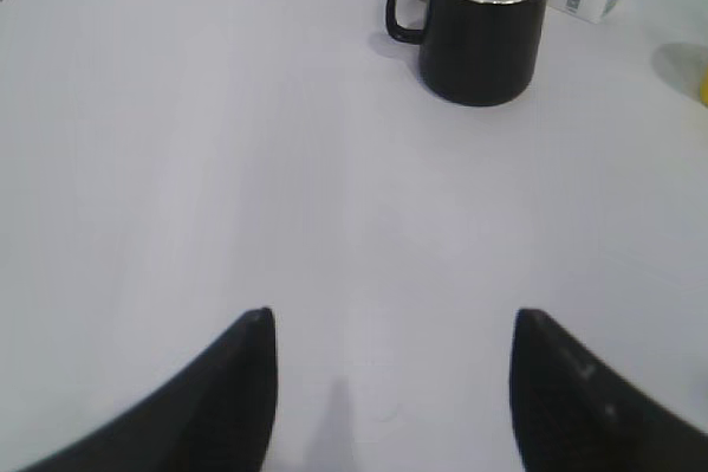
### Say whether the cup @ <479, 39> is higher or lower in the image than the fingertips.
higher

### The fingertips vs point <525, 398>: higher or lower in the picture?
higher

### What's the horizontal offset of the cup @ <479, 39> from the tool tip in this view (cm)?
right by 6.4 centimeters

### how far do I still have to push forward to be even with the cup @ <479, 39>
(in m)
about 0.309 meters

